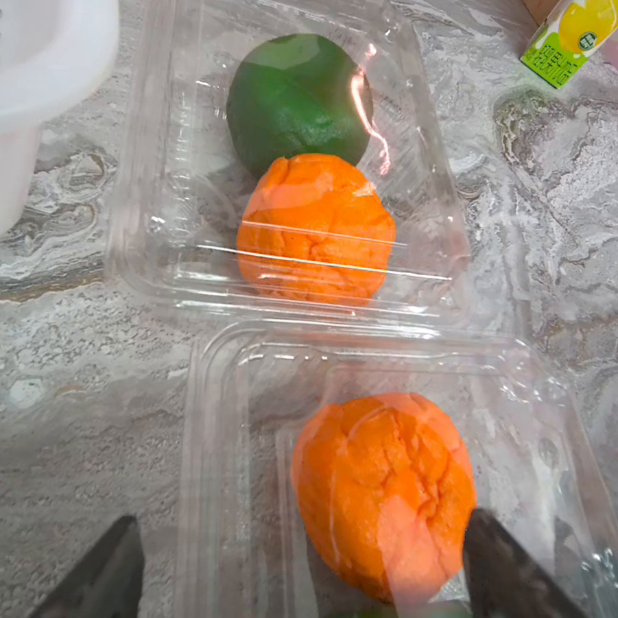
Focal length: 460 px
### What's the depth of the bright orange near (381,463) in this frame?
Roughly 151 mm from the viewpoint.

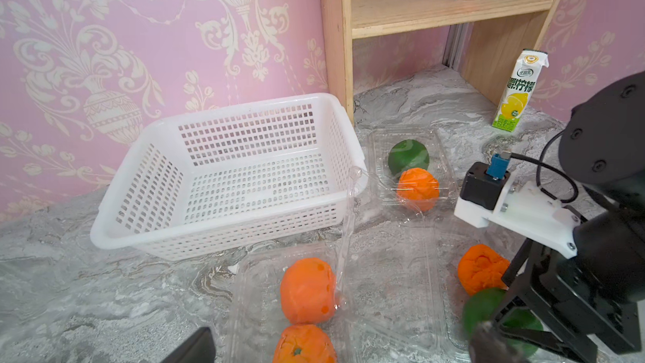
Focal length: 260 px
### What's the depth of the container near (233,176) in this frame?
Roughly 515 mm from the viewpoint.

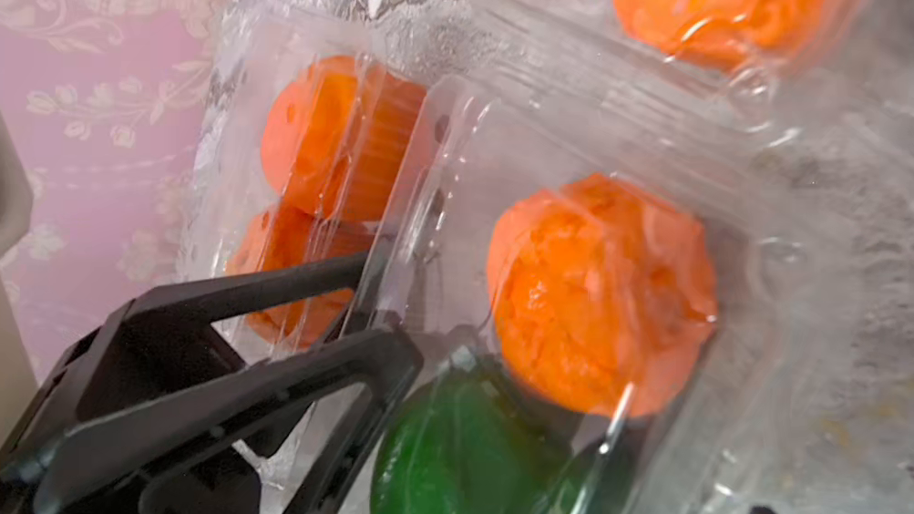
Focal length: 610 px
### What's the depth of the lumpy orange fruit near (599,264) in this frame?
Roughly 154 mm from the viewpoint.

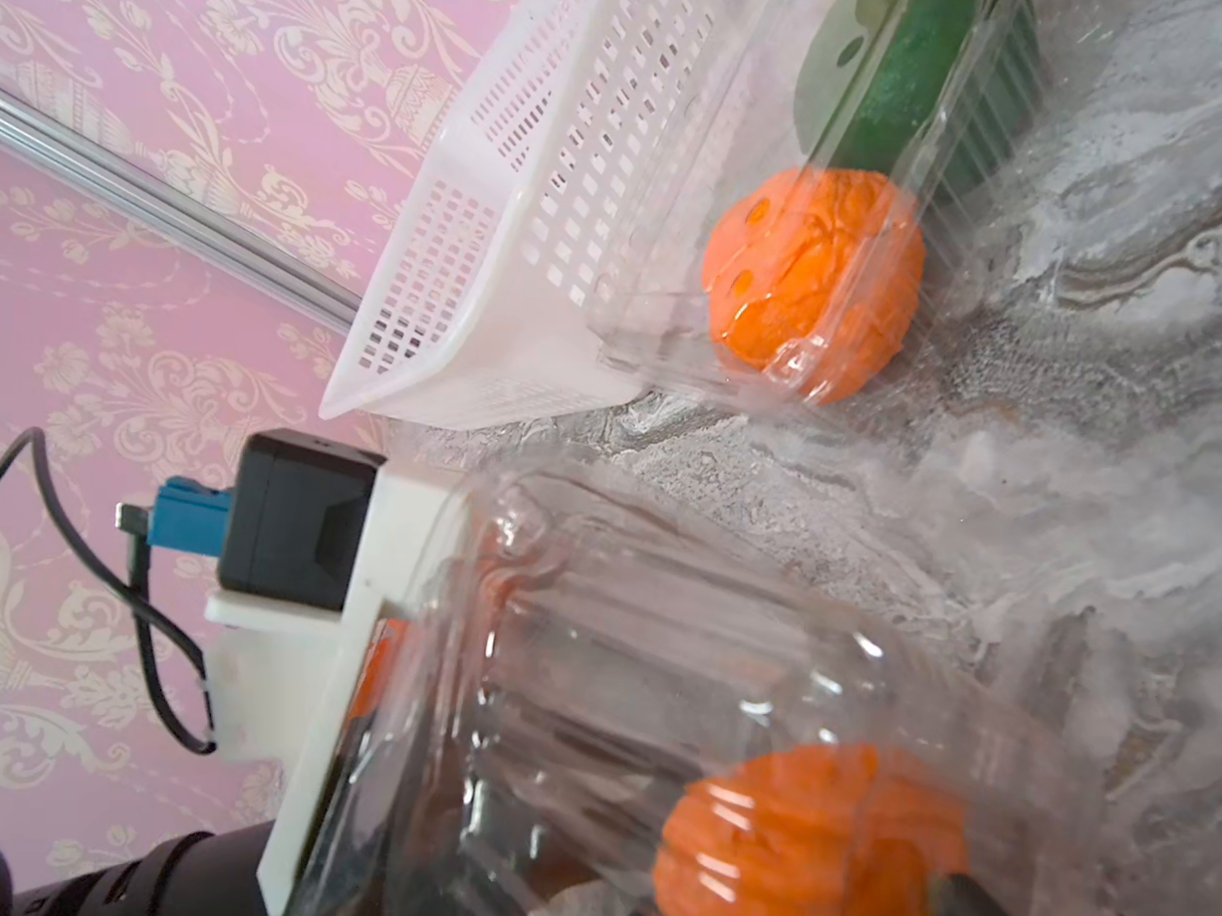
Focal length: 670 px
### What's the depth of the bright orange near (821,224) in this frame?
Roughly 189 mm from the viewpoint.

